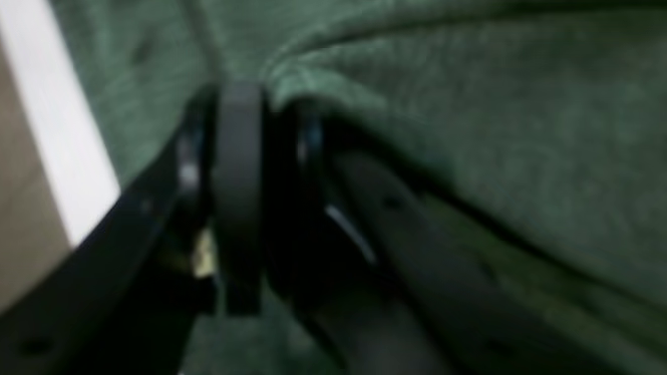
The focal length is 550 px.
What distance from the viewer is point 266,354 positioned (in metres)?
0.158

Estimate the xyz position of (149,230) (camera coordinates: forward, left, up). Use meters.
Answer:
(0.078, 0.026, -0.006)

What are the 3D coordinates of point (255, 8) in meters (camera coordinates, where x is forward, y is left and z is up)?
(0.156, 0.023, 0.052)

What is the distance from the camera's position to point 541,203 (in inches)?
4.77

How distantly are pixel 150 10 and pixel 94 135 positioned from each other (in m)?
0.046

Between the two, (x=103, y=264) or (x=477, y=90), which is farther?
(x=477, y=90)

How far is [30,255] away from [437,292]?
1.319m

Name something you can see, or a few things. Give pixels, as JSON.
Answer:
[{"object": "knit fabric", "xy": [559, 93]}]

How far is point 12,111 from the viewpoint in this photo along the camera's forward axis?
1201 mm

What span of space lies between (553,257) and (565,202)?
0.039ft

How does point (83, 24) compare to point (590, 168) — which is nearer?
point (590, 168)

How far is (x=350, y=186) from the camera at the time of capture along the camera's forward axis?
0.090m

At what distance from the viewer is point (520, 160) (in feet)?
0.398

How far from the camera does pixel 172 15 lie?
6.48 inches

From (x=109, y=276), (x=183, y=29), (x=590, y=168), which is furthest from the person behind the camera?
(x=183, y=29)

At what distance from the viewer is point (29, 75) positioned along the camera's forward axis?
189mm

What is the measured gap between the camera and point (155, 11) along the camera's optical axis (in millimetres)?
166
